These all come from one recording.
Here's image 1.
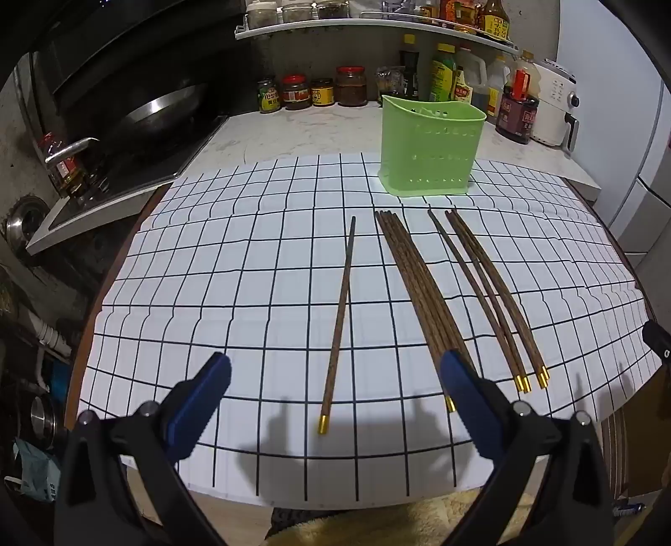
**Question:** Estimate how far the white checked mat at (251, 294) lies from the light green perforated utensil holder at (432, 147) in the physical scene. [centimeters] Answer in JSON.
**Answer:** {"estimate_cm": 29.0}

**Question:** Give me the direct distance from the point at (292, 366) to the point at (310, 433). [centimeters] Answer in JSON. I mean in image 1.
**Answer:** {"estimate_cm": 6.1}

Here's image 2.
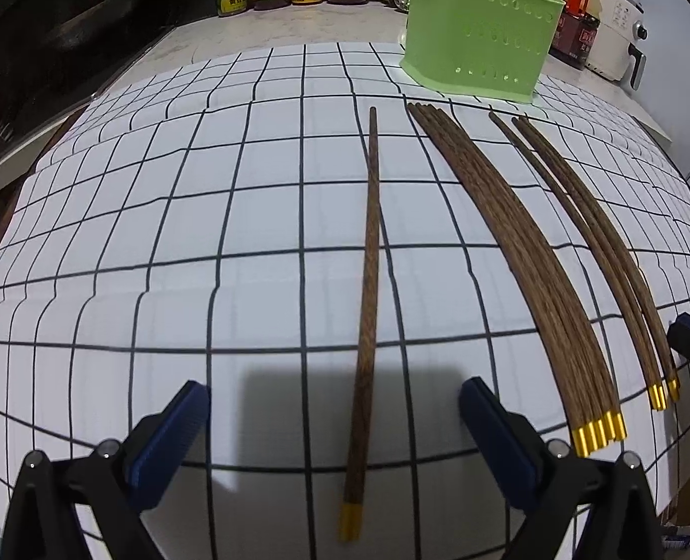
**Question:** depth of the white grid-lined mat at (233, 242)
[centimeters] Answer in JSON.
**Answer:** {"estimate_cm": 14.3}

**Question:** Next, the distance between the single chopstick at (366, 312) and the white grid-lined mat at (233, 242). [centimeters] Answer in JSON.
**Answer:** {"estimate_cm": 7.3}

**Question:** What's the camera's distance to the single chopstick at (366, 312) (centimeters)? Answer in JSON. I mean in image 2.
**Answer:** {"estimate_cm": 12.7}

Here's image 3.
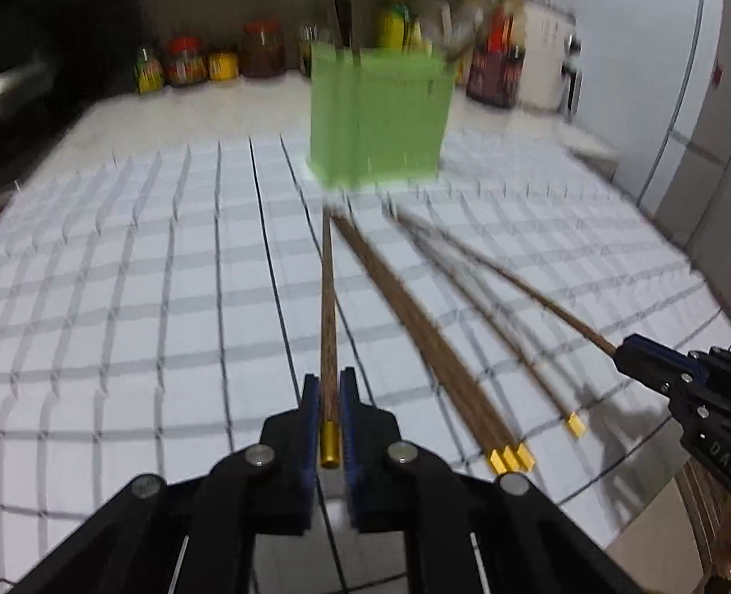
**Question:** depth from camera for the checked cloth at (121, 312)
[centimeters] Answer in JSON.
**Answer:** {"estimate_cm": 20.9}

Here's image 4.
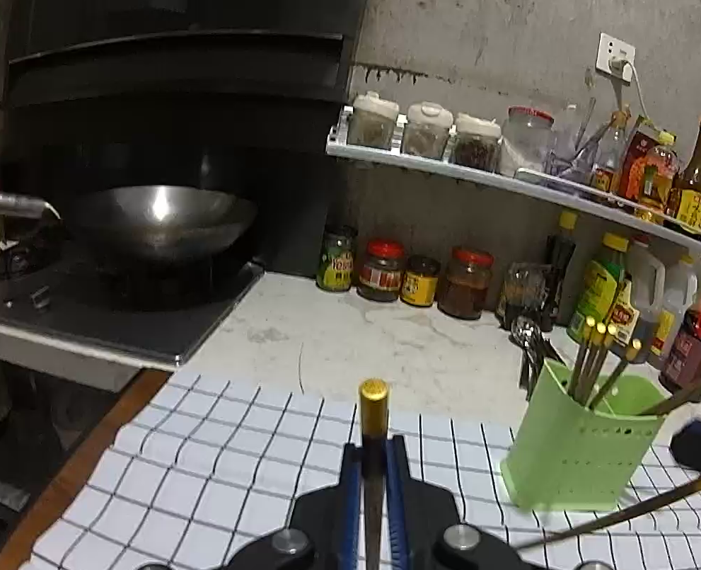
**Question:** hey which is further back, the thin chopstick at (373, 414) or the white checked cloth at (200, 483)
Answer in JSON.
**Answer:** {"estimate": "white checked cloth"}

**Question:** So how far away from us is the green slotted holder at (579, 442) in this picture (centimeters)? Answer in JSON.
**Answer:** {"estimate_cm": 33.9}

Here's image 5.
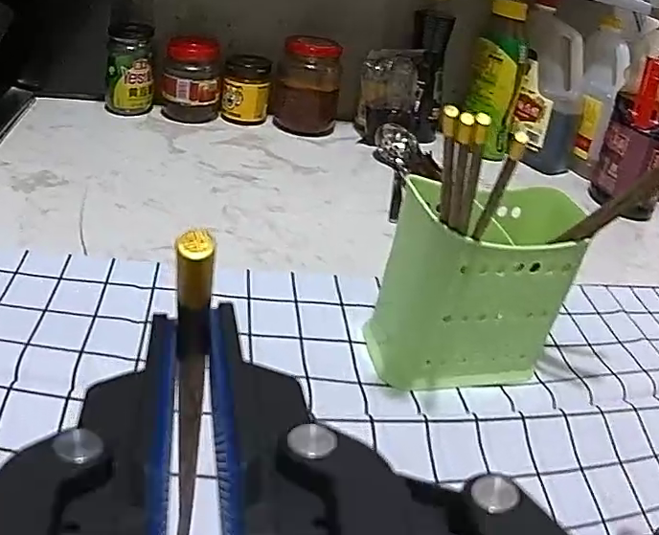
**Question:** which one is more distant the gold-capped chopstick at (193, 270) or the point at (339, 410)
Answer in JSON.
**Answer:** {"estimate": "point at (339, 410)"}

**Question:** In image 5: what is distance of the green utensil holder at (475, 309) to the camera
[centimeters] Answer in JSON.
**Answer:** {"estimate_cm": 39.9}

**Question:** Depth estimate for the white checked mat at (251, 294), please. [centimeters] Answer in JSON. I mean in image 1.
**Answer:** {"estimate_cm": 26.2}

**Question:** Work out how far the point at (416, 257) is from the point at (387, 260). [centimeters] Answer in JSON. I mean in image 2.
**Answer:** {"estimate_cm": 1.5}

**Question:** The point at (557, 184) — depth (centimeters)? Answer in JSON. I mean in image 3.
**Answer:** {"estimate_cm": 43.8}

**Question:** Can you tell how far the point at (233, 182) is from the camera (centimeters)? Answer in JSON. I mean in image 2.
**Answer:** {"estimate_cm": 16.5}

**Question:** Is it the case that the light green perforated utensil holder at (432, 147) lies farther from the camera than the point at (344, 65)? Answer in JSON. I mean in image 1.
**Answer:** {"estimate": false}

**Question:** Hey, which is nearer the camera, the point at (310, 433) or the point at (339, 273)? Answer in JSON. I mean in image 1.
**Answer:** {"estimate": "point at (310, 433)"}

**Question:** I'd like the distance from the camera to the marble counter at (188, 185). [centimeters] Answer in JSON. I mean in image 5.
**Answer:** {"estimate_cm": 64.2}

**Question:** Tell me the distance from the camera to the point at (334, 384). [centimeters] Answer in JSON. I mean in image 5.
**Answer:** {"estimate_cm": 41.7}

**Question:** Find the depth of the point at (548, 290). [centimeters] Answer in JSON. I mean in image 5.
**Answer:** {"estimate_cm": 41.0}

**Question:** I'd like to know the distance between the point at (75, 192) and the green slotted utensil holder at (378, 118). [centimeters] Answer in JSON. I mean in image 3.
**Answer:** {"estimate_cm": 35.2}

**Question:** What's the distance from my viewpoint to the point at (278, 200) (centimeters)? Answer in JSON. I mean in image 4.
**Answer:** {"estimate_cm": 86.7}

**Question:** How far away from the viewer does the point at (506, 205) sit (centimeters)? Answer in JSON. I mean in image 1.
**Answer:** {"estimate_cm": 33.5}

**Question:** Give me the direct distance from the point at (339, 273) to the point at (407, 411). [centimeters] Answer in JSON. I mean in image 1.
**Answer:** {"estimate_cm": 15.4}

